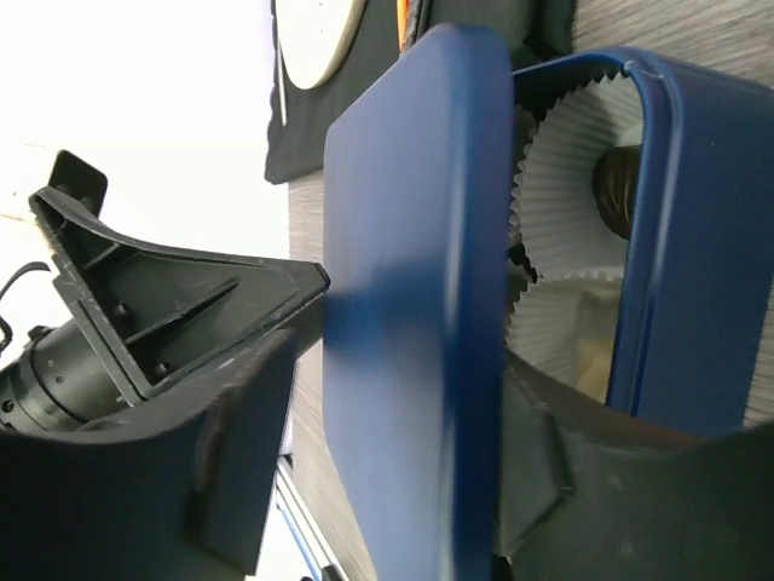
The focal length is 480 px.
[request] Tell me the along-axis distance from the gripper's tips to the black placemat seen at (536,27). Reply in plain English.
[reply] Along the gripper's pointing direction, the black placemat seen at (536,27) lies ahead of the fingertips by 10.6 centimetres.
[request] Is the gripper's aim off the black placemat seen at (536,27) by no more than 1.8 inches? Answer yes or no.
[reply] No.
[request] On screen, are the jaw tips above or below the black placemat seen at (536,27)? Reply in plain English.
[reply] In the shot, the jaw tips are below the black placemat seen at (536,27).
